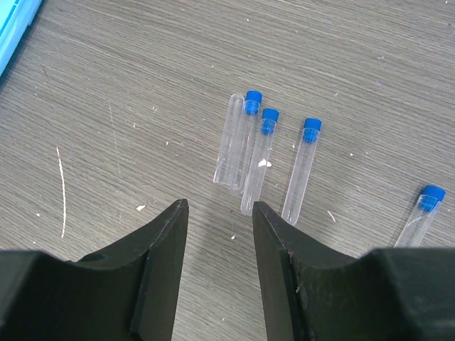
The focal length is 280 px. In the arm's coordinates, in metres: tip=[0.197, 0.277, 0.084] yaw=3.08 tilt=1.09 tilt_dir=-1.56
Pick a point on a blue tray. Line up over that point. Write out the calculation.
Blue tray: pixel (18, 13)
Where the gripper would land: (233, 215)
Error right in the image ≈ -0.198 m
Error up in the image ≈ 0.187 m
Image right, in the arm's axes = (cos(yaw), sin(yaw)) = (cos(3.08), sin(3.08)) = (-0.998, 0.062)
Image up, in the arm's axes = (-sin(yaw), cos(yaw)) = (-0.062, -0.998)
Move = error right × image right + error up × image up = -0.198 × (-0.998, 0.062) + 0.187 × (-0.062, -0.998) = (0.186, -0.199) m
New position = tip + move = (0.197, 0.277) + (0.186, -0.199) = (0.383, 0.078) m
Distance to move = √(0.186² + (-0.199)²) = 0.272 m
Lined up already (within 0.02 m)? 0.272 ≥ 0.02, so no
